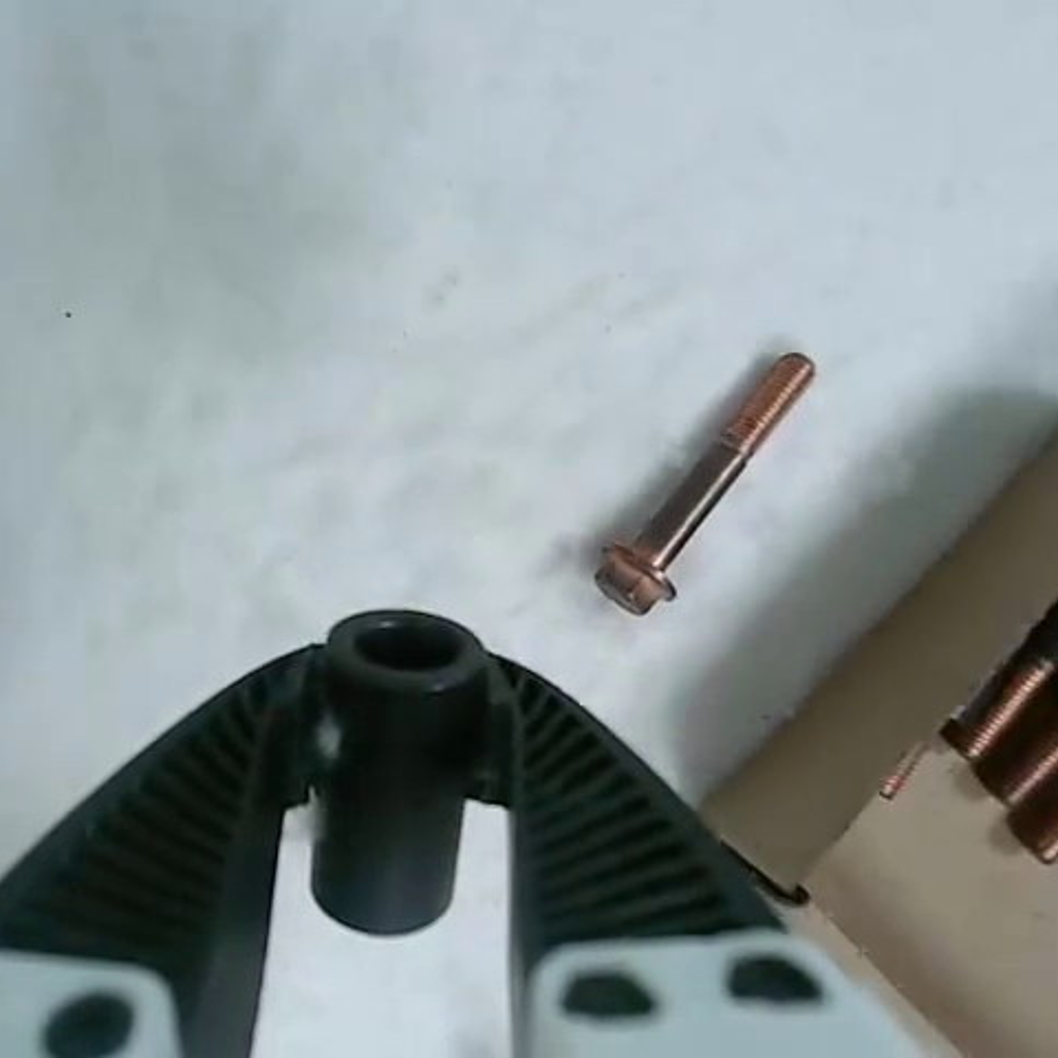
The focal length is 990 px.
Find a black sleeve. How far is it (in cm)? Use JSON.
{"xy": [397, 763], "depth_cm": 12.1}
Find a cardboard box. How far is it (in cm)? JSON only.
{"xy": [933, 860], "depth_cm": 25.3}
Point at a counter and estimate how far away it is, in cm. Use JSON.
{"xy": [137, 267], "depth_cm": 23.0}
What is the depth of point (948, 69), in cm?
24.4
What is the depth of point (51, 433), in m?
0.229
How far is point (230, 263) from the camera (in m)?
0.232
